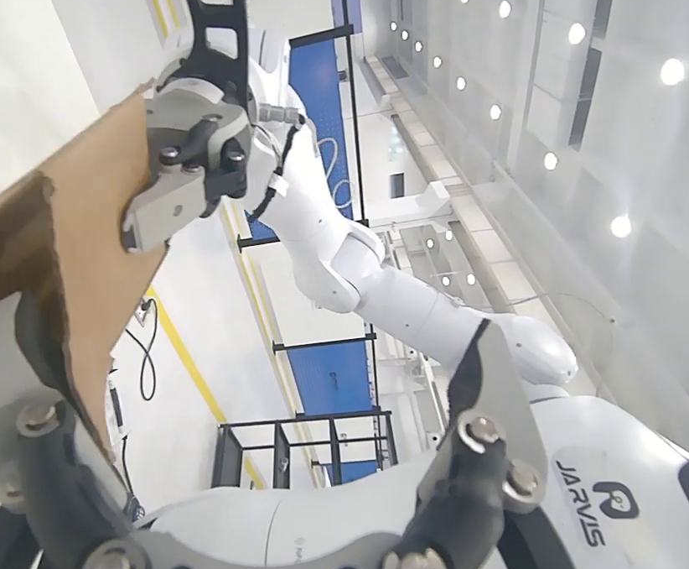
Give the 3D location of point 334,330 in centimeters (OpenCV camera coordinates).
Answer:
(-11.6, 49.4, 437.7)

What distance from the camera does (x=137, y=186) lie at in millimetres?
160

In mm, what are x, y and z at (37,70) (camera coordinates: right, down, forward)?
(-350, -250, 407)

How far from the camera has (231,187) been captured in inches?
7.81

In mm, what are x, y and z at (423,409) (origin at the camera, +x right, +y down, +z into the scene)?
(1045, 1667, 5503)

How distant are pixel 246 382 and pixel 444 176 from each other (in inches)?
193.54

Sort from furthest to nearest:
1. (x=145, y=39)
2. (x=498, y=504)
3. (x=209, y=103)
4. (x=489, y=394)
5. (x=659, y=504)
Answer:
(x=145, y=39)
(x=659, y=504)
(x=209, y=103)
(x=489, y=394)
(x=498, y=504)

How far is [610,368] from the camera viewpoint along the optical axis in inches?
195.98

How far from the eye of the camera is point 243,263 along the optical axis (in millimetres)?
3643

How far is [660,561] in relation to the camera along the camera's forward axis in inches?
12.38

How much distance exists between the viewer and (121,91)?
5.938 feet

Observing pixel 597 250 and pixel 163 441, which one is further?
pixel 597 250

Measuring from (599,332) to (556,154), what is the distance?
84.97 inches

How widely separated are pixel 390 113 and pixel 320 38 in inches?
173.75

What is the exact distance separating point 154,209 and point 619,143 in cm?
547.9

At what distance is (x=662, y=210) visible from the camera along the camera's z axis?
4.291 m

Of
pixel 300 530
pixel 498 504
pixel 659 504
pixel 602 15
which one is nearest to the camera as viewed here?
pixel 498 504

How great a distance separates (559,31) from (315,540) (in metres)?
5.941

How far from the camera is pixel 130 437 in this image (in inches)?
57.37

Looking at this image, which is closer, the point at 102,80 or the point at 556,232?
the point at 102,80

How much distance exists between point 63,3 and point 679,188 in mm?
4986

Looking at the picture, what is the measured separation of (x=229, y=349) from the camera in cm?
284.4

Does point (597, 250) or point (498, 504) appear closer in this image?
point (498, 504)
